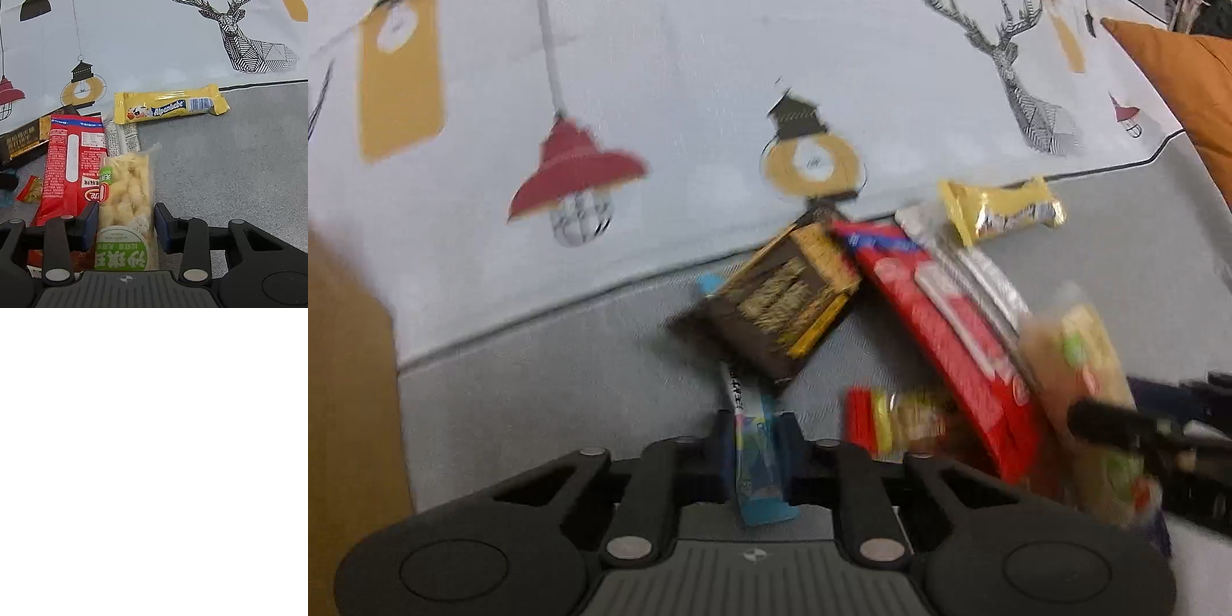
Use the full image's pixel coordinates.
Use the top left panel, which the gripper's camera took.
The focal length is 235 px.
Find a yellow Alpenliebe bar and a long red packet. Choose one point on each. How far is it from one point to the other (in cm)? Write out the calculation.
Yellow Alpenliebe bar: pixel (169, 106), depth ≈ 23.8 cm
Long red packet: pixel (73, 161), depth ≈ 21.5 cm
Gap across the image ≈ 11.0 cm
Depth gap = 23.8 − 21.5 = 2.3 cm
Distance = √(gap across the image² + depth gap²) = √(11.0² + 2.3²) = 11.2 cm
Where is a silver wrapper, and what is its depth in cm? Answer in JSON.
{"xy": [123, 133], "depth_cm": 24.8}
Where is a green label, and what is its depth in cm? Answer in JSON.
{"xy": [121, 254], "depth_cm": 11.3}
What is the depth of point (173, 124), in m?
0.24
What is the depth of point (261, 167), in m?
0.19
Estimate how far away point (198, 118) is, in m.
0.24
